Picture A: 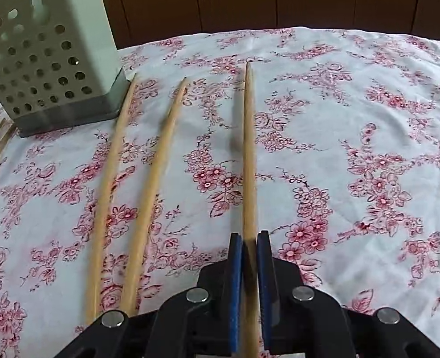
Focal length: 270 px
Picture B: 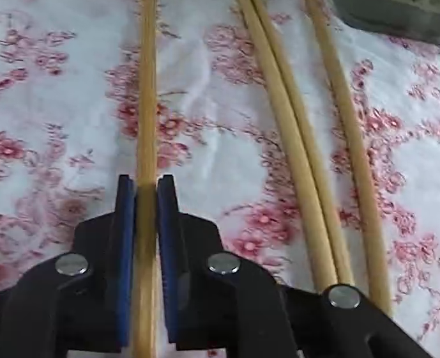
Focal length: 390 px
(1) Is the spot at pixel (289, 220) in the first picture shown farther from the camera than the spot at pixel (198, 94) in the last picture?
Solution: nope
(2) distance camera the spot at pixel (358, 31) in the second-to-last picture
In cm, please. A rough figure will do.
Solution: about 28 cm
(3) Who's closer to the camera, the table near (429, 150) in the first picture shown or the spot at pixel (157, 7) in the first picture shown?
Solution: the table near (429, 150) in the first picture shown
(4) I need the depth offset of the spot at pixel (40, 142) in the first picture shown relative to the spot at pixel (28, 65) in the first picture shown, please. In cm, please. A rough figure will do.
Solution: about 5 cm
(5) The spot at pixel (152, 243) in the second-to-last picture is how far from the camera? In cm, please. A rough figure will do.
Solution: about 14 cm
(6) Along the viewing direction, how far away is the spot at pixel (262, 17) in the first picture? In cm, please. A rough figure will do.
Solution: about 115 cm
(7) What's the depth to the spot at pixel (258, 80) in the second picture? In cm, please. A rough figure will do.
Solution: about 17 cm
